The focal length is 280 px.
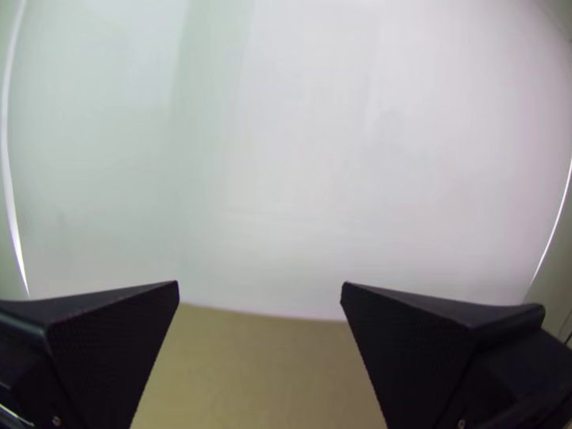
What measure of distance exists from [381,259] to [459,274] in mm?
301

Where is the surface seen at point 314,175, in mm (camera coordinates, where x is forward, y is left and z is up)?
(532, -55, 77)

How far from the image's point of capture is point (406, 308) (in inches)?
2.65

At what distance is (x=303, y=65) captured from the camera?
1.507 feet

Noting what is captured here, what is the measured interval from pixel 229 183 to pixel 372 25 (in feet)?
1.447

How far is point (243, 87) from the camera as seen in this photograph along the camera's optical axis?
46.0 centimetres

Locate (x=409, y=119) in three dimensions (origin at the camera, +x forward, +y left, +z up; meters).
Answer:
(0.515, -0.264, 0.199)

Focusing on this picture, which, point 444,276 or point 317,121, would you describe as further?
point 444,276

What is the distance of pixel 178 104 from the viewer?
45.4 cm

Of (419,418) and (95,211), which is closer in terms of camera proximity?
(419,418)

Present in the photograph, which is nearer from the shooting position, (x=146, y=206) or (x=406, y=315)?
(x=406, y=315)

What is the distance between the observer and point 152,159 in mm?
481

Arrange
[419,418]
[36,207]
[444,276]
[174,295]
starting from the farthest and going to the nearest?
[444,276] > [36,207] > [174,295] > [419,418]

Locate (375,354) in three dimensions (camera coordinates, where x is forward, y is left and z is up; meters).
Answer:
(0.080, -0.031, -0.046)

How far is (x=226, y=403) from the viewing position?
0.370 meters

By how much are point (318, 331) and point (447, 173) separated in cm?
48.0

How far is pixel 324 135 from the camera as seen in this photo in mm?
509

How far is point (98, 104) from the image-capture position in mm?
426

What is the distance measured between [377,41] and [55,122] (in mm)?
706

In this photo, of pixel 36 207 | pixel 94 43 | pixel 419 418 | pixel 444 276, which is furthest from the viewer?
pixel 444 276

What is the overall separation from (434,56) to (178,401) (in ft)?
2.765

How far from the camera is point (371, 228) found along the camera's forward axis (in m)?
0.587

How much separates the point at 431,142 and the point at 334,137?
0.236m
